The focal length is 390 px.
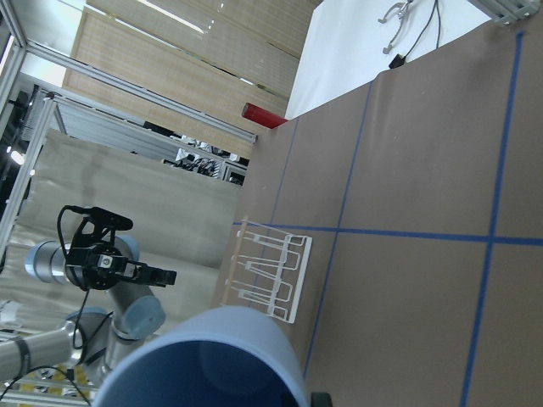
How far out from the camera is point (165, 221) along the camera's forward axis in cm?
211.4

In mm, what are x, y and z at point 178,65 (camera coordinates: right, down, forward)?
(-462, -678, 1941)

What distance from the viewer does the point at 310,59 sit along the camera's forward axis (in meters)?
1.687

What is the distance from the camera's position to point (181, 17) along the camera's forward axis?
6.689 ft

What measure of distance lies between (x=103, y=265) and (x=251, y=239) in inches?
31.25

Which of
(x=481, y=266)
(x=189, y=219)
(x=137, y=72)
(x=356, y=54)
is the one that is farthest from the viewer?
(x=189, y=219)

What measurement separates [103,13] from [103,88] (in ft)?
1.095

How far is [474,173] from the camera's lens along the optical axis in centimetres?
63.2

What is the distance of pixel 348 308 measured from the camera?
0.817 metres

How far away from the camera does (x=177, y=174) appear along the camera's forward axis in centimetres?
214.6

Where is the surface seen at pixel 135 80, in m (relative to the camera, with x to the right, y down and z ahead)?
(-0.665, -0.591, 1.907)

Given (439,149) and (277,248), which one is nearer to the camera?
(439,149)

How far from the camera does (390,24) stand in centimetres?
119.5

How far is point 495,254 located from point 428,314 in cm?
14.6

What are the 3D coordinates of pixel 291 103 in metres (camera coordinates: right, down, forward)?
(0.088, -0.437, 1.740)

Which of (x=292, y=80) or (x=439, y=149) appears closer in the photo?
(x=439, y=149)

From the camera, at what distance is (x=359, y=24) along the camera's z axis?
4.526ft

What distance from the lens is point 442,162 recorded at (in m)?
0.701

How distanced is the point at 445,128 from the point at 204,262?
1.719 metres

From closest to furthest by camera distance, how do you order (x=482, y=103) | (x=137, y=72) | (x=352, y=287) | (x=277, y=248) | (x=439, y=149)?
(x=482, y=103)
(x=439, y=149)
(x=352, y=287)
(x=277, y=248)
(x=137, y=72)

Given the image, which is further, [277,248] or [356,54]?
[356,54]

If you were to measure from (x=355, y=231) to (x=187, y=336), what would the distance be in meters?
0.762

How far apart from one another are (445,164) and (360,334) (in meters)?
0.359
